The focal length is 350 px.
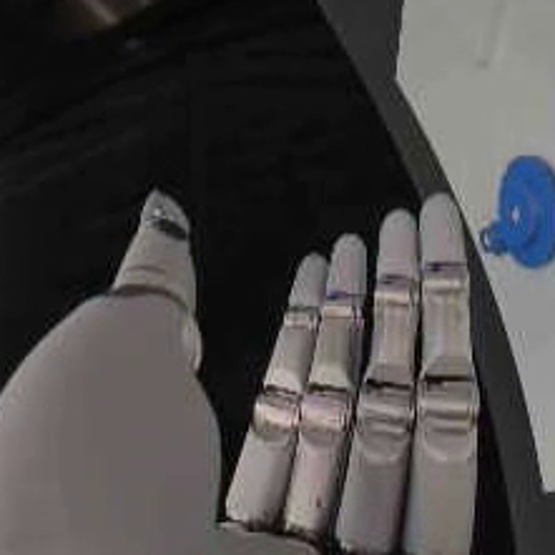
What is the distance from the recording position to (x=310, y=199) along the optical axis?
0.842 metres

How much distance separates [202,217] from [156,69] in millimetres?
659

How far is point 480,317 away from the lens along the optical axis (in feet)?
0.983

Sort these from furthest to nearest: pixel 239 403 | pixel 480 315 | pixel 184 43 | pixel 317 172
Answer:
pixel 184 43 → pixel 317 172 → pixel 239 403 → pixel 480 315

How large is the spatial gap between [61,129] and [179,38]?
1.801ft

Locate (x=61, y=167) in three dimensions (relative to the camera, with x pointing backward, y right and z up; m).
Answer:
(-1.041, -0.762, 0.347)

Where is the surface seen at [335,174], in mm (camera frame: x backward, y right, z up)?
(-867, 151, 212)

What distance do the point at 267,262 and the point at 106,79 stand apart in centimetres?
96.1

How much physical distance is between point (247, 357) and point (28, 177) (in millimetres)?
1063

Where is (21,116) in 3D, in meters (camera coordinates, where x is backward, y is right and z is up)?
(-1.162, -1.092, 0.620)

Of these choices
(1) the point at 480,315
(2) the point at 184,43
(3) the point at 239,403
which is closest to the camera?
(1) the point at 480,315

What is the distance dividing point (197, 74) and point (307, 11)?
44.1cm

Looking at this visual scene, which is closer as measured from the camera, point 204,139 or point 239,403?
point 239,403

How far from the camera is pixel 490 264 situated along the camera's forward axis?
0.264m

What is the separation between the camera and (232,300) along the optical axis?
755 millimetres

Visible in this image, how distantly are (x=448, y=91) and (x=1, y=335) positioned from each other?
114.8cm

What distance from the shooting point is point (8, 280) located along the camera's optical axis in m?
0.874

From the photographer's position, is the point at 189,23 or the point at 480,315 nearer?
the point at 480,315

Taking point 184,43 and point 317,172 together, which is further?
point 184,43

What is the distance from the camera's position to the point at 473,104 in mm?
248

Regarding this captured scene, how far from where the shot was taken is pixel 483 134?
0.798 feet

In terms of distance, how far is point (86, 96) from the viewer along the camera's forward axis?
1.184 m

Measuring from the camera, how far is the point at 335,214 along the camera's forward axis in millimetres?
818
